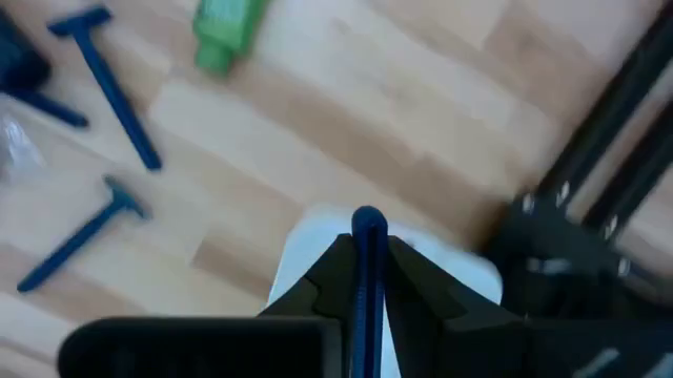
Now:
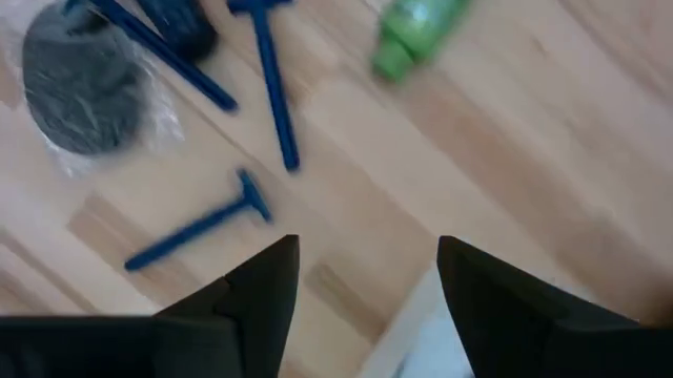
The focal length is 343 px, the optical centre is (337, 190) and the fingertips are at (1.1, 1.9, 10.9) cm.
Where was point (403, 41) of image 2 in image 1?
[217, 41]
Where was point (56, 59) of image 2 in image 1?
out of view
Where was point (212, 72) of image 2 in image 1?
[56, 96]
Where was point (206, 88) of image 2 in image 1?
[53, 111]
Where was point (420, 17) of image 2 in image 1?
[224, 18]
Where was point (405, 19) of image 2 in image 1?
[211, 22]
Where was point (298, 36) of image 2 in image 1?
[128, 48]
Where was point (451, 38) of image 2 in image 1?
[264, 29]
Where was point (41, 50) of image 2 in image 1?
out of view
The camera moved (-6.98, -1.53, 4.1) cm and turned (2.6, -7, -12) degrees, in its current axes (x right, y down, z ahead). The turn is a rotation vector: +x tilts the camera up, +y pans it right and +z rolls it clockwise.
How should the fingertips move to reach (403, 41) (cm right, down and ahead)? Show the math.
Same point in image 1: (217, 41)
Lens distortion: small
With the camera's turn undone = (217, 41) rotated by (-2.6, 7, 12) degrees = (294, 47)
Disparity in x = 294 - 403 = -109 px
Pixels from centre = 294 - 337 = -43 px
Depth = (focal length × move right - pixels from centre × move ahead) / disparity = (343 × (-6.98) - (-43) × 4.1) / (-109) = (-2394.14 - (-176.3)) / (-109) = -2217.84 / (-109) = 20.3 cm
Right of the camera = (x - centre x) × depth / focal length = (403 - 337) × 20.3 / 343 = 3.9 cm
Down from the camera = (y - centre y) × depth / focal length = (41 - 190) × 20.3 / 343 = -8.8 cm
Offset = (right, down, depth) - fingertips = (3.9, -8.8, 20.3) - (1.1, 1.9, 10.9) = (2.8, -10.7, 9.4) cm
Between the fingers? no
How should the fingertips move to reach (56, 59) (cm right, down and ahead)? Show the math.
Same point in image 1: out of view, so can't triangulate
Depth by eye ≈ 22.2 cm
Right of the camera ≈ -18.5 cm
Down from the camera ≈ -8.6 cm
Offset = (right, down, depth) - fingertips = (-18.5, -8.6, 22.2) - (1.1, 1.9, 10.9) = (-19.6, -10.5, 11.3) cm
Between the fingers? no
